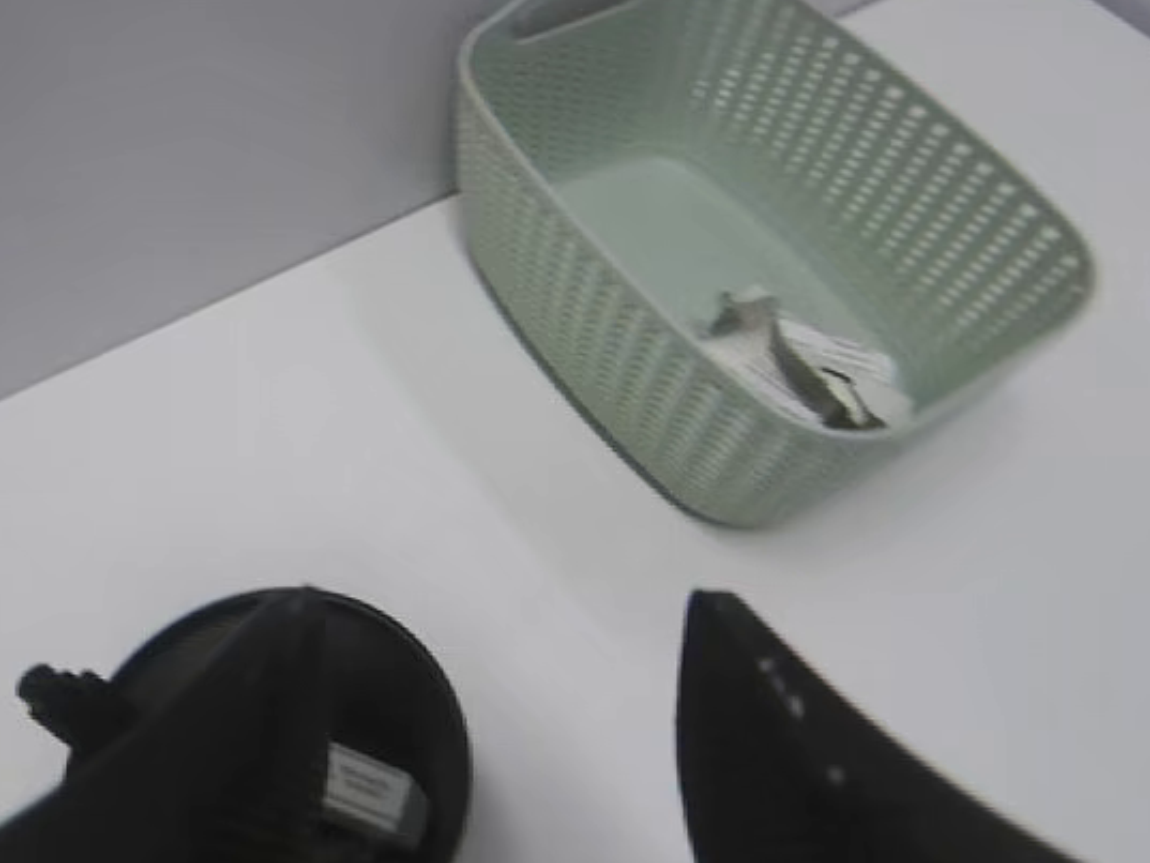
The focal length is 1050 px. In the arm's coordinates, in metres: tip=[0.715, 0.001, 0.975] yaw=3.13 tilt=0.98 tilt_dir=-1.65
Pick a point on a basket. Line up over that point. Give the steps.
Basket: pixel (682, 142)
Where the gripper would land: (432, 853)
Offset right in the picture ≈ 0.103 m
Offset up in the picture ≈ 0.310 m
Picture right, in the arm's axes = (cos(yaw), sin(yaw)) = (cos(3.13), sin(3.13)) = (-1.000, 0.012)
Picture up, in the arm's axes = (-sin(yaw), cos(yaw)) = (-0.012, -1.000)
Move = offset right × picture right + offset up × picture up = 0.103 × (-1.000, 0.012) + 0.310 × (-0.012, -1.000) = (-0.107, -0.309) m
Target = tip + move = (0.715, 0.001) + (-0.107, -0.309) = (0.608, -0.308) m
Distance to move = √((-0.107)² + (-0.309)²) = 0.327 m
Lined up already (within 0.02 m)? 0.327 ≥ 0.02, so no
